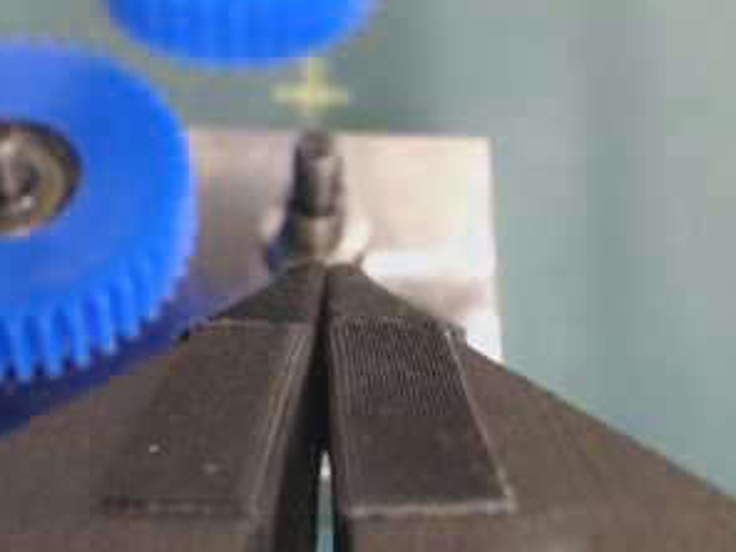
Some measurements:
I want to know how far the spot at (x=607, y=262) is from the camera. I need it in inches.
12.7 inches
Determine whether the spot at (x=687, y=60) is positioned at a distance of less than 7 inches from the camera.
no
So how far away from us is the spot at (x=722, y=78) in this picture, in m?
0.353 metres
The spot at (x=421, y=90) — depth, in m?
0.345 metres
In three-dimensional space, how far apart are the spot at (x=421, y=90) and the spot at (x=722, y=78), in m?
0.068 metres
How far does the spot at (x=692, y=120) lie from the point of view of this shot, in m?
0.345 metres
